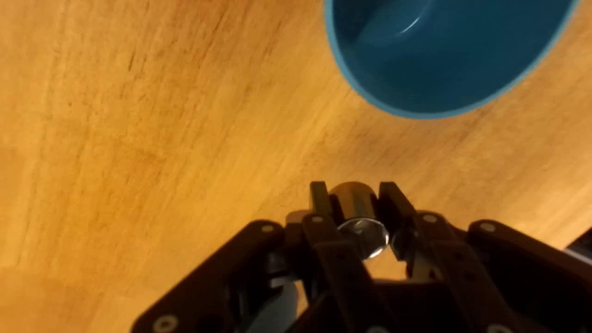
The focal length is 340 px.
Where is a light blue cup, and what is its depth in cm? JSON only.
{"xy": [432, 54], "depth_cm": 15.6}
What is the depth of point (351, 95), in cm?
20.2
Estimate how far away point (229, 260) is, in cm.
10.1
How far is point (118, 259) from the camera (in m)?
0.26
